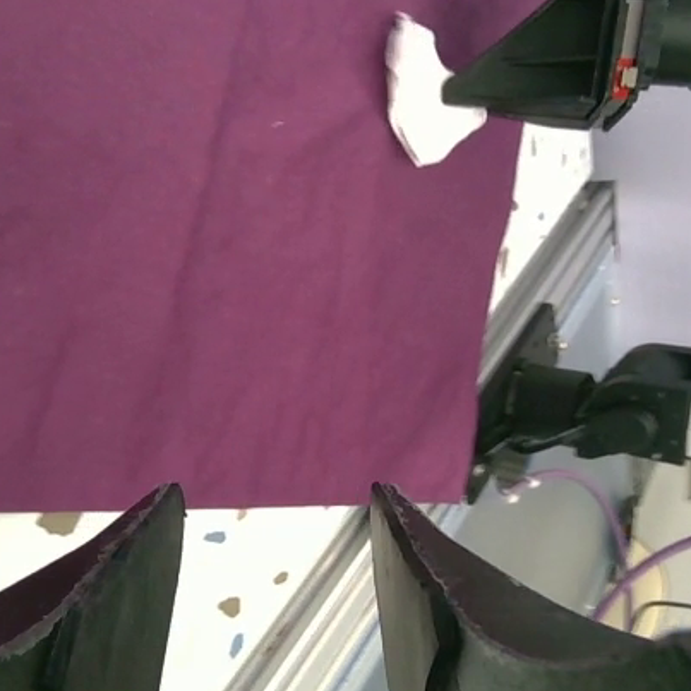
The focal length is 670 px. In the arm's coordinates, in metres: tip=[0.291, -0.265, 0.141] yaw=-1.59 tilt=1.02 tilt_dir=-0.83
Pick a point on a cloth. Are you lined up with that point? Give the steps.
Cloth: at (103, 240)
Where the gripper would land if lowered vertically: (3, 396)
Offset right in the picture: about 0.042 m
Offset up in the picture: about 0.052 m
Picture right, in the arm's axes = (cos(yaw), sin(yaw)) = (cos(-1.59), sin(-1.59)) = (-0.019, -1.000)
Picture up, in the arm's axes = (-sin(yaw), cos(yaw)) = (1.000, -0.019)
Move = offset right * picture right + offset up * picture up = 0.042 * (-0.019, -1.000) + 0.052 * (1.000, -0.019) = (0.051, -0.043) m
Goal = tip + move = (0.291, -0.265) + (0.051, -0.043) = (0.342, -0.308) m
Length of the move = sqrt(0.051^2 + (-0.043)^2) = 0.067 m
Lined up (within 0.02 m)? 0.067 >= 0.02, so no
